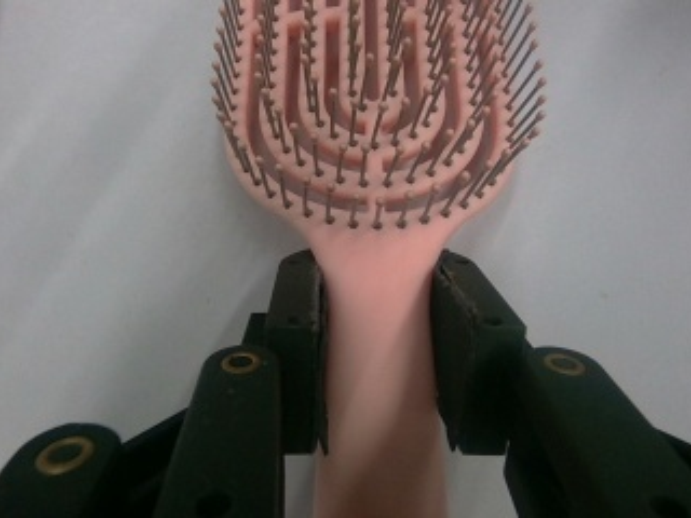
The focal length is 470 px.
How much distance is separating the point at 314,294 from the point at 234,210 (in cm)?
4.7

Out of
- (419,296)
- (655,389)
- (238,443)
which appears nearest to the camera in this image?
(238,443)

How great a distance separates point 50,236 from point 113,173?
22 mm

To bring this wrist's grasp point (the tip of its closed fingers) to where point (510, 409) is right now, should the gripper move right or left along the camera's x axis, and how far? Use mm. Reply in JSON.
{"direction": "right", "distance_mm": 19}

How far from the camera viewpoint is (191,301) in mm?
112

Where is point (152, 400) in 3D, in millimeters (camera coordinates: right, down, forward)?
(-45, 33, 107)

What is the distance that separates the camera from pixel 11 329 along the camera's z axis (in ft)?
0.363

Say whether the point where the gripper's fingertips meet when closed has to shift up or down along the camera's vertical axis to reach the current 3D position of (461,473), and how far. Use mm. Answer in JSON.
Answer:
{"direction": "down", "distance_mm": 36}

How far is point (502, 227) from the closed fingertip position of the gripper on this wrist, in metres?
0.036

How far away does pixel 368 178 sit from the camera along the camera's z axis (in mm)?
88

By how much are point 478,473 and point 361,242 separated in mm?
52

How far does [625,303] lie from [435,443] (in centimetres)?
6.3

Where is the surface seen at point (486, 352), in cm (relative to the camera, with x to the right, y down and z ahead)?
(2.1, 1.4, 7.0)

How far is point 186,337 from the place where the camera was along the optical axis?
0.110 metres

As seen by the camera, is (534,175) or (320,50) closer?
(320,50)

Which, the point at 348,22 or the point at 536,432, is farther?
the point at 348,22

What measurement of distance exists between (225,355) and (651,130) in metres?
0.120

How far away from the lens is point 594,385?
2.48 inches

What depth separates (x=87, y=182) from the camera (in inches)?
4.68

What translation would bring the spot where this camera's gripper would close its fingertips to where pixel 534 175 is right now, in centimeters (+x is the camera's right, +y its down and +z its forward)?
(4.1, -2.9, 0.6)

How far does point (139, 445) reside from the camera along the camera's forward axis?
0.064 m

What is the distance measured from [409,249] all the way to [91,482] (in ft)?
0.198

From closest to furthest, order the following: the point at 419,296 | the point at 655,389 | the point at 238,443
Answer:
the point at 238,443, the point at 419,296, the point at 655,389

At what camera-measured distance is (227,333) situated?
11.0 centimetres

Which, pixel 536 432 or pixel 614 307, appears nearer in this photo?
pixel 536 432

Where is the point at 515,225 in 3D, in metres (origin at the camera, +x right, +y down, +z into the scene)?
(0.042, -0.008, 0.116)

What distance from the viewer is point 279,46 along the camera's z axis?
0.321ft
